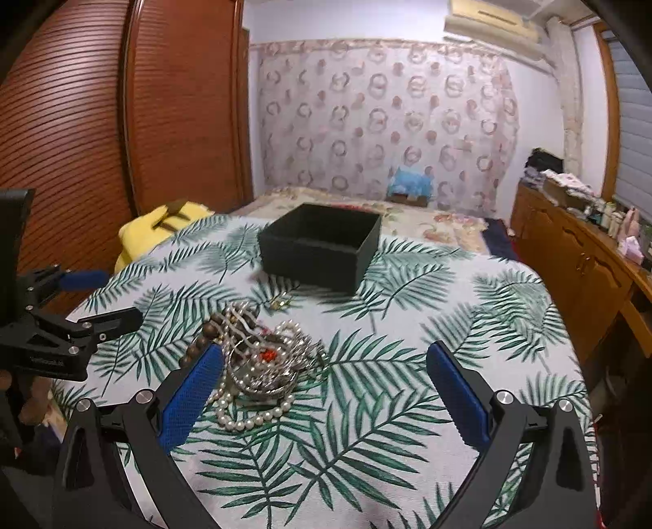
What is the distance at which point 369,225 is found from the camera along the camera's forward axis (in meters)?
0.36

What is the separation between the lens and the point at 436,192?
1.92 meters

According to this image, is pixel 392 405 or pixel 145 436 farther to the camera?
pixel 392 405

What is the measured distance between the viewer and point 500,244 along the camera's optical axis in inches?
40.21

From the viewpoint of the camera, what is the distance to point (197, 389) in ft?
0.28

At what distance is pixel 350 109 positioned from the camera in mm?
1765

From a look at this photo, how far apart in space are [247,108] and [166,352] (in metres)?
2.34

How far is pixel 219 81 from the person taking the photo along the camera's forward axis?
0.93 m

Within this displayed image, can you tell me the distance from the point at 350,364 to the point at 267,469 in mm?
114

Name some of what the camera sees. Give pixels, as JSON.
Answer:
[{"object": "box", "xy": [322, 246]}]

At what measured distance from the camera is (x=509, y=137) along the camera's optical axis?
1.41 m

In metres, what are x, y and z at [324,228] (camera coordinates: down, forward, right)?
(-0.072, 0.390, 0.001)

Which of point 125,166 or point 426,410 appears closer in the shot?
point 426,410

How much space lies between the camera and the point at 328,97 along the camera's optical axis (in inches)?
68.84

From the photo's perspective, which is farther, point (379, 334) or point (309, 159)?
point (309, 159)

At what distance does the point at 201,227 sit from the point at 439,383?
0.50 metres

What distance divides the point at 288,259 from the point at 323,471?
0.746 ft

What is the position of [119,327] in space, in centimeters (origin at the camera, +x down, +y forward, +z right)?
(3.5, 12.3, -13.6)
